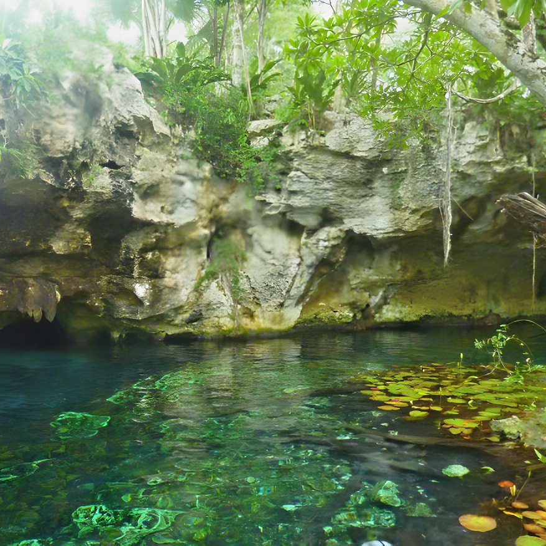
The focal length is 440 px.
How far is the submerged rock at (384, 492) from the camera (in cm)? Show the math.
Edge pixels: (371, 494), (399, 494)
Physical span ≈ 19.5 cm
Span in pixels = 399 - 371 = 28 px
Distance from the camera = focal length · physical span / span in pixels = 440 · 19.5 / 28 = 306.4 cm
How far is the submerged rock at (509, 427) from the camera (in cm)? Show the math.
Edge pixels: (490, 427), (524, 427)
Physical span ≈ 30.8 cm
Span in pixels = 524 - 490 = 34 px
Distance from the camera = focal length · physical span / span in pixels = 440 · 30.8 / 34 = 398.6 cm
